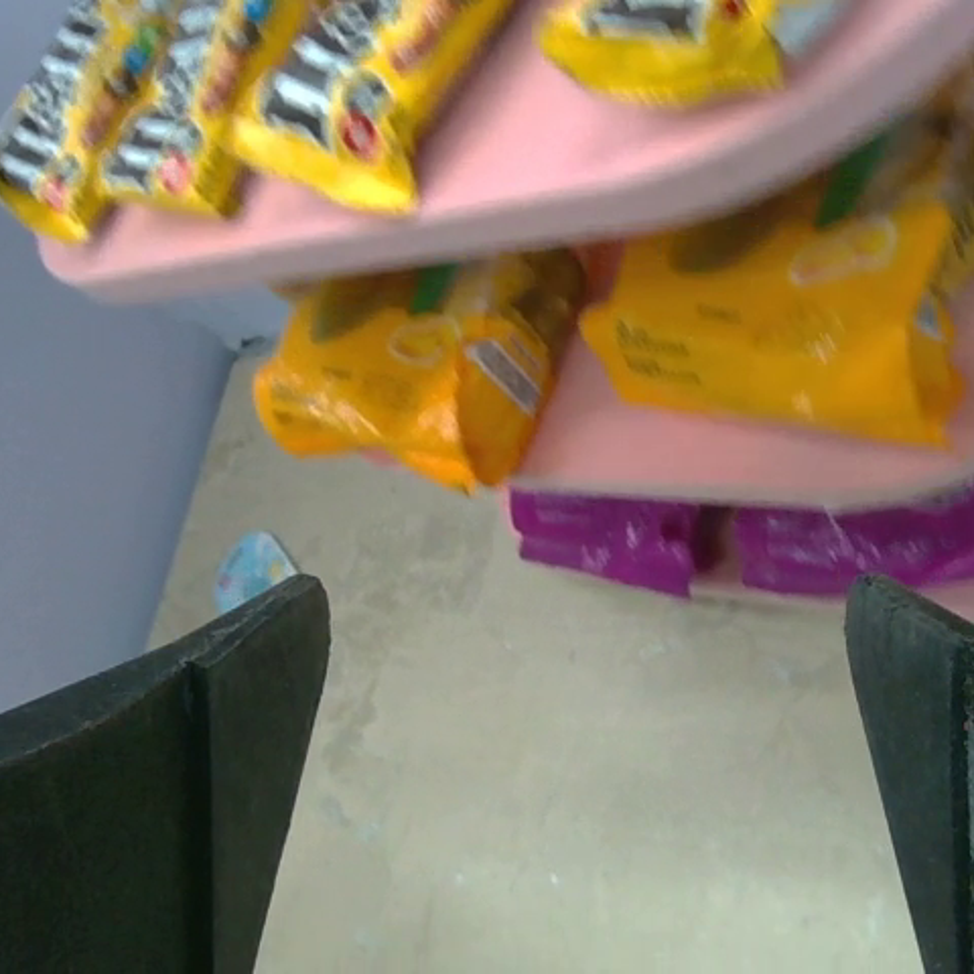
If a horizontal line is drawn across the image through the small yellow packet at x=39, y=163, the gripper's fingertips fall below it.
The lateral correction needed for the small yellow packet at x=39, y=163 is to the left.
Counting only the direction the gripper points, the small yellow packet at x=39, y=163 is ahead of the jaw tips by 22 cm.
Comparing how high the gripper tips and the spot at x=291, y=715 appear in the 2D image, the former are higher.
